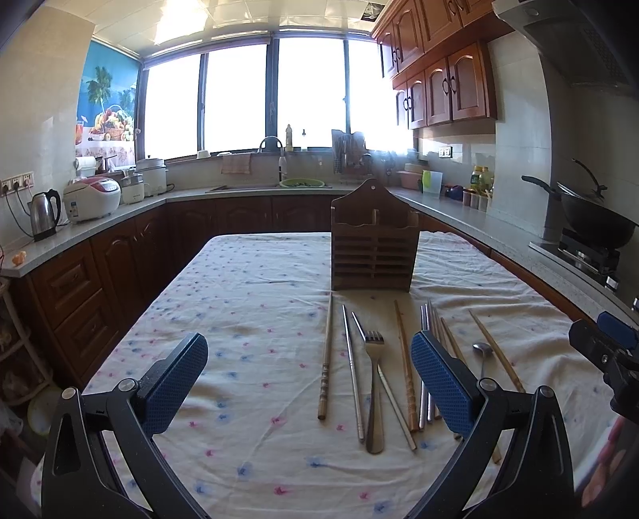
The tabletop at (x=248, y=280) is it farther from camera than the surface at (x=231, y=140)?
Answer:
nope
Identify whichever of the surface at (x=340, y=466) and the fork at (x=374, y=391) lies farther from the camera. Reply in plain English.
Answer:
It's the fork at (x=374, y=391).
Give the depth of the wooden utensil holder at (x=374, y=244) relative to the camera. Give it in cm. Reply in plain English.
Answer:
Roughly 37.9 cm.
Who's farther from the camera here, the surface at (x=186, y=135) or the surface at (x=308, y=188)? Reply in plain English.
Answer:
The surface at (x=186, y=135) is farther.
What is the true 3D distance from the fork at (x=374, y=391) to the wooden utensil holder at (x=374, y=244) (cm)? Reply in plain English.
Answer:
Roughly 23.0 cm.
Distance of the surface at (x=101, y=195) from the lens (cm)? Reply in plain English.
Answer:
83.4 cm from the camera.
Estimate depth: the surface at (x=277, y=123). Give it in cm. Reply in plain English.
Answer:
Looks like 186.7 cm.
